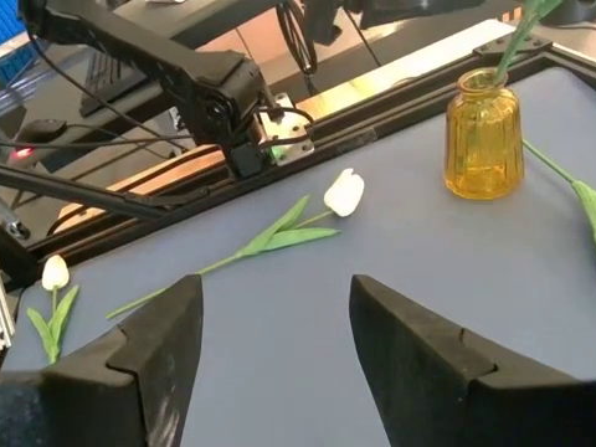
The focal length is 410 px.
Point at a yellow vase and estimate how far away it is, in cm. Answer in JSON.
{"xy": [484, 157], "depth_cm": 35.2}
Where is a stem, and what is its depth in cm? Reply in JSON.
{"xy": [545, 159], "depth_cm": 37.0}
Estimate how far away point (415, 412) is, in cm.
7.2
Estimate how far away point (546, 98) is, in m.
0.430
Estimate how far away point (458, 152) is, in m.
0.362
